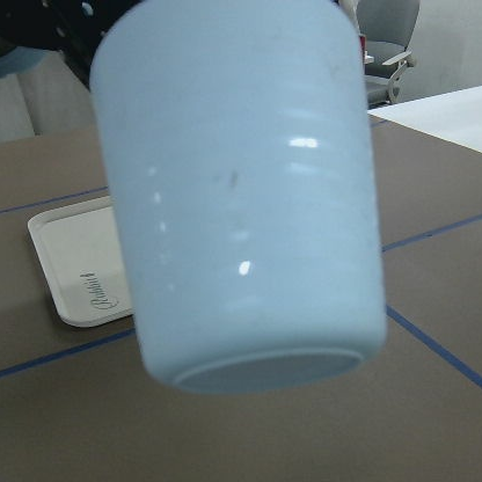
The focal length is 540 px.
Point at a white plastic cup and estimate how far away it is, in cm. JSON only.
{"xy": [231, 103], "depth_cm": 12.8}
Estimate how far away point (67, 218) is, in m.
0.777
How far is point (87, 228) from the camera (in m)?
0.741
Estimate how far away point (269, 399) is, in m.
0.441
